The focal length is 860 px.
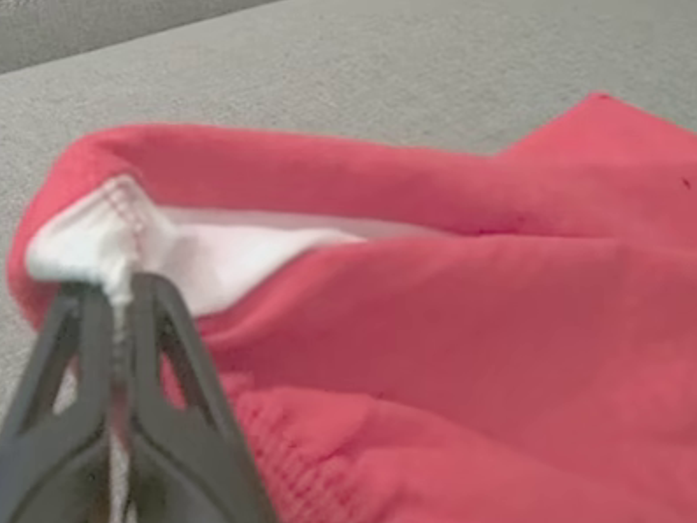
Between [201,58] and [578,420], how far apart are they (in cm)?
25.3

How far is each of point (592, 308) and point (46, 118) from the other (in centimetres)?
21.9

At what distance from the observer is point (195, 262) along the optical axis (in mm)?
118

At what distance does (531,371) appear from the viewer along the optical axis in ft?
0.571

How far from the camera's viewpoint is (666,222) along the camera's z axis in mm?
242

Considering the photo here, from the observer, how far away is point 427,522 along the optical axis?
11.5 cm

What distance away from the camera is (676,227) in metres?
0.245

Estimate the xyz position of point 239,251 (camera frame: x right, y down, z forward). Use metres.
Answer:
(-0.015, -0.001, 0.122)

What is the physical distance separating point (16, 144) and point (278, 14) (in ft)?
0.591

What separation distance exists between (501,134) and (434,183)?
19.8 centimetres

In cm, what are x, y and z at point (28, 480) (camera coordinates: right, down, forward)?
(-2.7, 1.9, 7.0)

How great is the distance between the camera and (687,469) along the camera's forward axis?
192 millimetres

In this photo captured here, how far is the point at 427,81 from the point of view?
0.382m

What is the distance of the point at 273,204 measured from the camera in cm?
14.1

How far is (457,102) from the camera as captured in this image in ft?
1.212

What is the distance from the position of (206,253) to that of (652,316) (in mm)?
111

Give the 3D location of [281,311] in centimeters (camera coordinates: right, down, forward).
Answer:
(-1.0, 0.7, 12.5)
